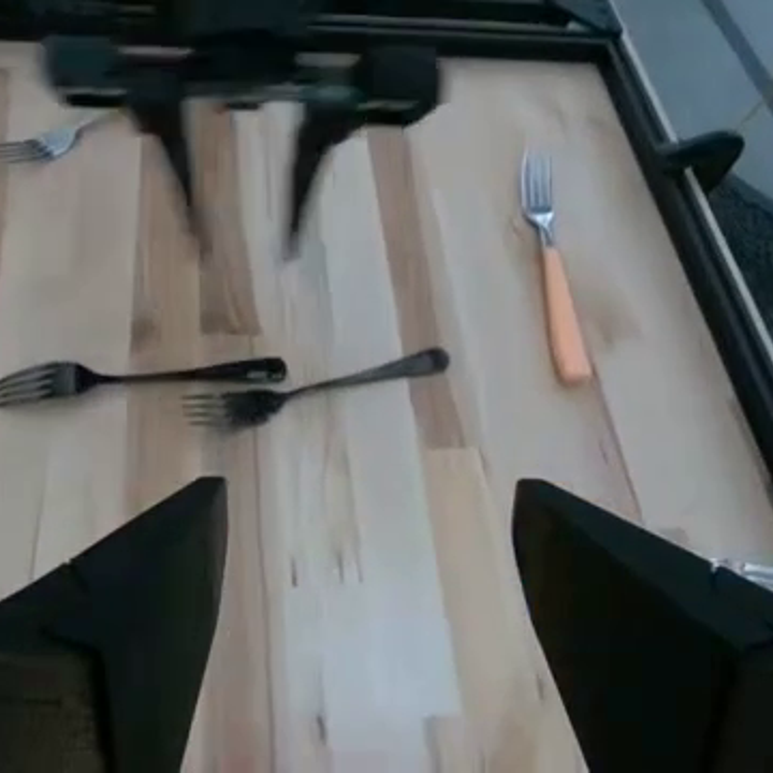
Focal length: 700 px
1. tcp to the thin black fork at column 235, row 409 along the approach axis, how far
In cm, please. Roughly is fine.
The approach-axis offset between the TCP and the thin black fork at column 235, row 409 is 30 cm.
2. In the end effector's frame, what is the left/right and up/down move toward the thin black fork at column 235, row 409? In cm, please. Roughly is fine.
The in-plane displacement from the gripper axis to the thin black fork at column 235, row 409 amounts to 6 cm left and 10 cm down.
